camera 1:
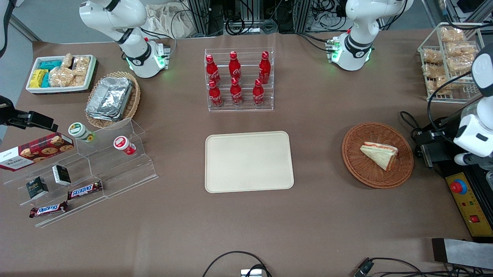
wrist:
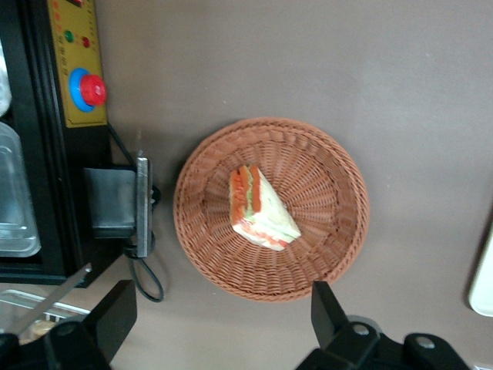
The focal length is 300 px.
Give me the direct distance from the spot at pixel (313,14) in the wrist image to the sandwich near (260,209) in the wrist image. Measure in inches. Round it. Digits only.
12
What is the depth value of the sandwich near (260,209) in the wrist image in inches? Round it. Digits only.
15
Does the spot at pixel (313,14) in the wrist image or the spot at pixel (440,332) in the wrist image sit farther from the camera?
spot at pixel (440,332) in the wrist image
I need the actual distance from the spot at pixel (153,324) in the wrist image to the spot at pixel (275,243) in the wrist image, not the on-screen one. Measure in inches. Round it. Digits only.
13
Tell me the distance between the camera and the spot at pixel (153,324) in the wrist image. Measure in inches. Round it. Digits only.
23
